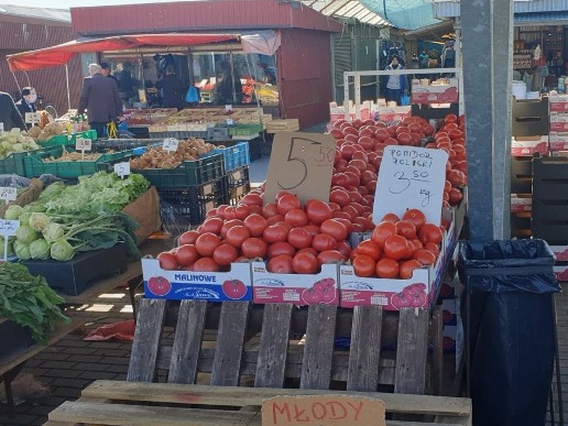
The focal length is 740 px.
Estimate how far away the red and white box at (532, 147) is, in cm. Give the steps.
Edges: (511, 147), (548, 145)
Real span ≈ 38.9 cm
Apparent span = √((548 − 511)² + (147 − 145)²) = 37 px
Depth = focal length × real span / apparent span = 740 × 38.9 / 37 = 778.0 cm
